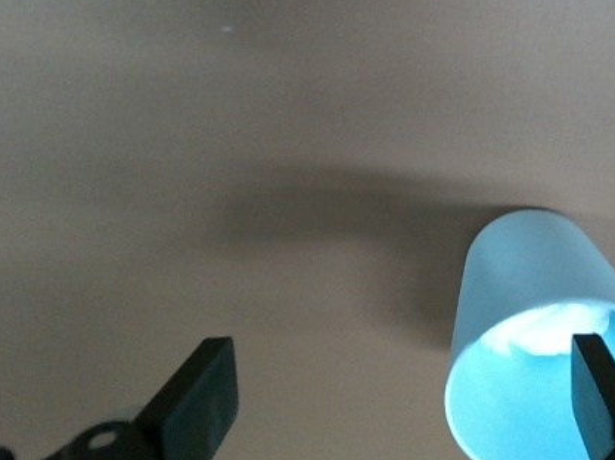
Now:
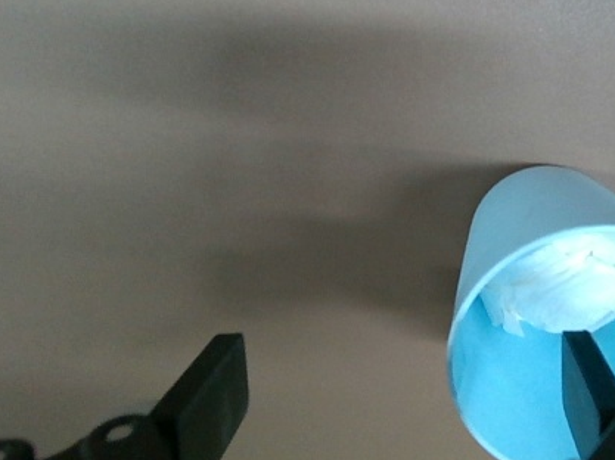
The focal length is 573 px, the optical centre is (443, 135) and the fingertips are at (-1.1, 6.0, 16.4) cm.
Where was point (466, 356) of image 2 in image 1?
[463, 384]
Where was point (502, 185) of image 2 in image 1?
[495, 226]
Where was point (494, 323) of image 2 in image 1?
[486, 348]
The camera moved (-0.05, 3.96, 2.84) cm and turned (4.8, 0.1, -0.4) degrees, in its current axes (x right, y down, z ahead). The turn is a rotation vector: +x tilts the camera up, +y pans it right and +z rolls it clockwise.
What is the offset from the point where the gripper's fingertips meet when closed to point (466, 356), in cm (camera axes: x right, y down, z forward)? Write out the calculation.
Same point in image 1: (463, 384)
Lens distortion: small
Corrected for the turn = (463, 384) rotated by (-4.8, -0.1, 0.4) degrees = (461, 443)
Disparity in y = 443 - 356 = 87 px
Pixels from centre = 443 - 135 = 308 px
Depth = (focal length * move down - pixels from centre * move ahead) / disparity = (573 * 3.96 - 308 * 2.84) / 87 = (2269.08 - 874.72) / 87 = 1394.36 / 87 = 16.0 cm
Right of the camera = (x - centre x) * depth / focal length = (466 - 443) * 16.0 / 573 = 0.6 cm
Down from the camera = (y - centre y) * depth / focal length = (356 - 135) * 16.0 / 573 = 6.2 cm
From the fingertips = (right, down, depth) - fingertips = (0.6, 6.2, 16.0) - (-1.1, 6.0, 16.4) = (1.7, 0.2, -0.4) cm
Is that point where the fingertips would close? yes
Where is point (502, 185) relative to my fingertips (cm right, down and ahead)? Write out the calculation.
Same point in image 1: (495, 226)
Lens distortion: small
Corrected for the turn = (495, 226) rotated by (-4.8, -0.1, 0.4) degrees = (494, 276)
Disparity in y = 276 - 185 = 91 px
Pixels from centre = 276 - 135 = 141 px
Depth = (focal length * move down - pixels from centre * move ahead) / disparity = (573 * 3.96 - 141 * 2.84) / 91 = (2269.08 - 400.44) / 91 = 1868.64 / 91 = 20.5 cm
Right of the camera = (x - centre x) * depth / focal length = (502 - 443) * 20.5 / 573 = 2.1 cm
Down from the camera = (y - centre y) * depth / focal length = (185 - 135) * 20.5 / 573 = 1.8 cm
From the fingertips = (right, down, depth) - fingertips = (2.1, 1.8, 20.5) - (-1.1, 6.0, 16.4) = (3.2, -4.2, 4.1) cm
Is that point where the fingertips would close? no
